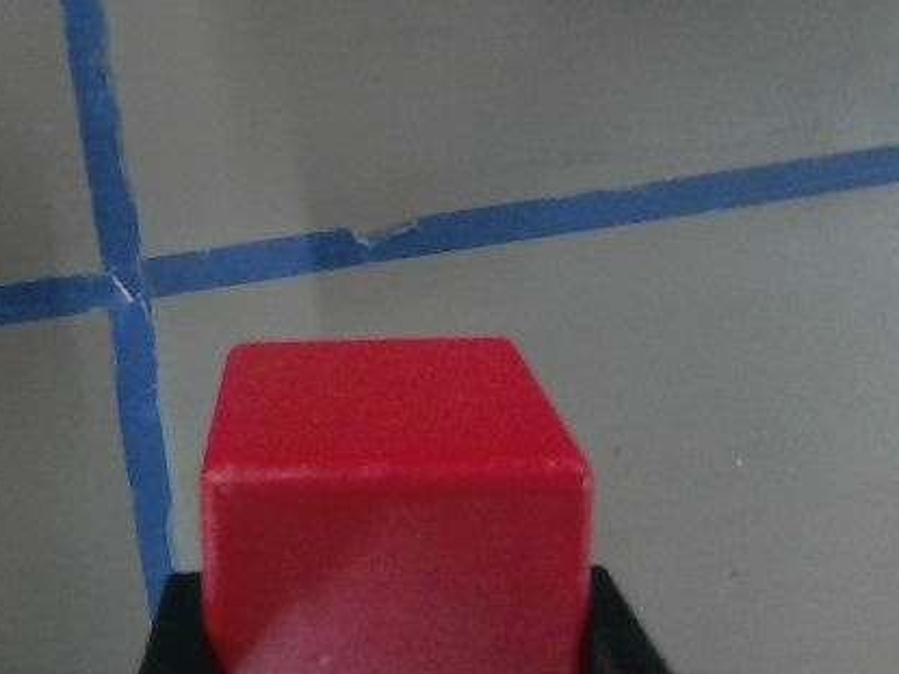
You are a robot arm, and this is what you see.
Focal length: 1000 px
Query: Move the end effector until it points at the red block at column 397, row 482 — how far in each direction, sideways and vertical?
Result: The planar move that aligns the end effector with the red block at column 397, row 482 is 0.0cm right and 3.0cm up.
